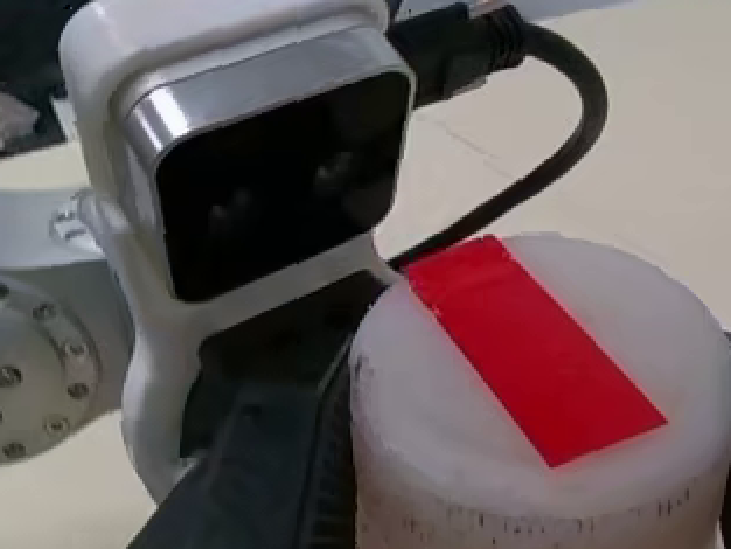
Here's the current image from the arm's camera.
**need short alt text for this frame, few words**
Robot-mounted camera beside a white cylinder

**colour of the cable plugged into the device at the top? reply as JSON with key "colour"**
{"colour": "black"}

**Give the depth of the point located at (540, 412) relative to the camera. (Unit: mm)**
About 83 millimetres

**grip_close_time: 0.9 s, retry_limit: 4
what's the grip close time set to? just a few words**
0.9 s

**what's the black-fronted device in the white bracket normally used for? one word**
Imaging

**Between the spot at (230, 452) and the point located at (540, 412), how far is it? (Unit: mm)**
About 28 millimetres

